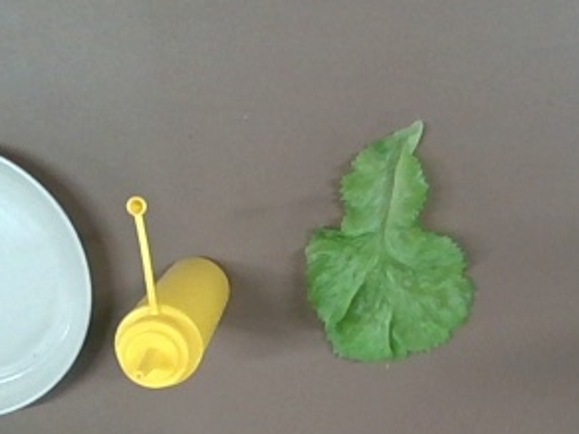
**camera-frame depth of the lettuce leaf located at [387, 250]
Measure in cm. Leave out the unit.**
52.3

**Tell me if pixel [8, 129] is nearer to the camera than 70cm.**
Yep

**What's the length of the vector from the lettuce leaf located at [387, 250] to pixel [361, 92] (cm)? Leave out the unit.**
10.9

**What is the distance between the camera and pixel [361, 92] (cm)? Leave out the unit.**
53.1

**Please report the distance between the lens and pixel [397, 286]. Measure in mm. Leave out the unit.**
530

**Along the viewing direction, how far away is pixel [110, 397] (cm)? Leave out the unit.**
57.5

